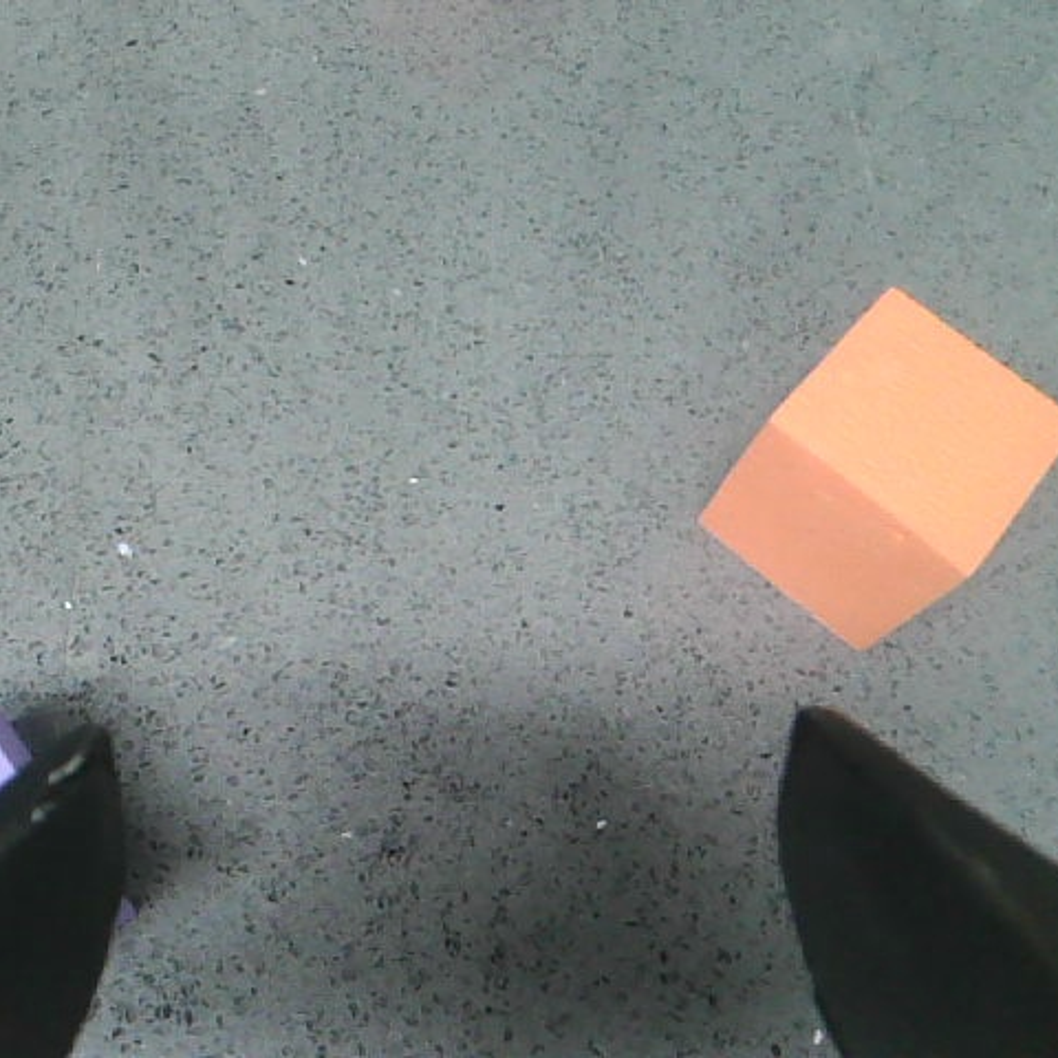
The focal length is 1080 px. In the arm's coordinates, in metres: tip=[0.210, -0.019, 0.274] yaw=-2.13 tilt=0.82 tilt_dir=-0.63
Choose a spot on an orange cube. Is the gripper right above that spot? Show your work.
Orange cube: pixel (884, 479)
Going straight down, the gripper lands at: (427, 938)
Offset right in the image ≈ 0.111 m
Offset up in the image ≈ 0.099 m
Image right, in the arm's axes = (cos(yaw), sin(yaw)) = (cos(-2.13), sin(-2.13)) = (-0.531, -0.848)
Image up, in the arm's axes = (-sin(yaw), cos(yaw)) = (0.848, -0.531)
Move = offset right · image right + offset up · image up = 0.111 · (-0.531, -0.848) + 0.099 · (0.848, -0.531) = (0.025, -0.147) m
New position = tip + move = (0.210, -0.019) + (0.025, -0.147) = (0.235, -0.166) m
Length of the move = √(0.025² + (-0.147)²) = 0.149 m
Lined up (within 0.02 m)? 0.149 ≥ 0.02, so no
